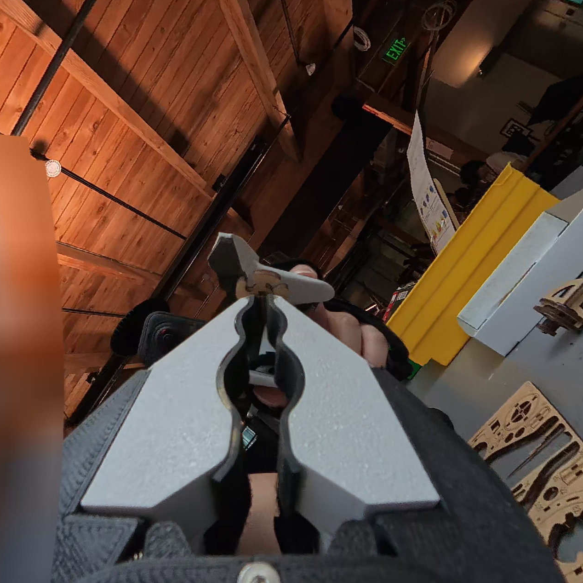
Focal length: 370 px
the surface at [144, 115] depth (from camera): 326.0 centimetres
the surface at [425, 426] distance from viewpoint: 7.8 centimetres
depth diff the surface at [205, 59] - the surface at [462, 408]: 315.5 centimetres
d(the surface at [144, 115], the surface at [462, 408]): 361.0 centimetres
